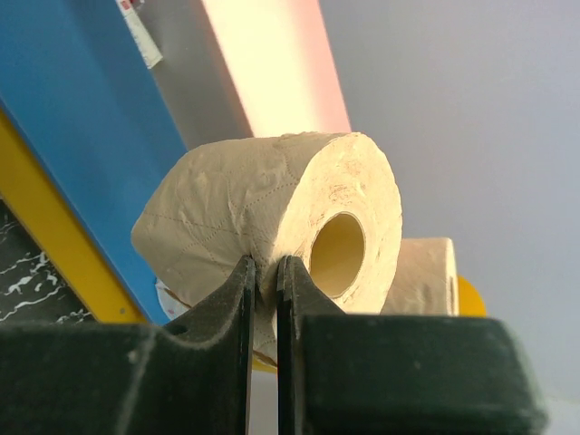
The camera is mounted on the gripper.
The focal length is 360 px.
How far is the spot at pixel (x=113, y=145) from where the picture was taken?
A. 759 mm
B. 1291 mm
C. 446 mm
C.
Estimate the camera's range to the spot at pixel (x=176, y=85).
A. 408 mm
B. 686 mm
B.
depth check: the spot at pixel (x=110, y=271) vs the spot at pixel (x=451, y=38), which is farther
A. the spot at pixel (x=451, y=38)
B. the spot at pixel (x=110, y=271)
B.
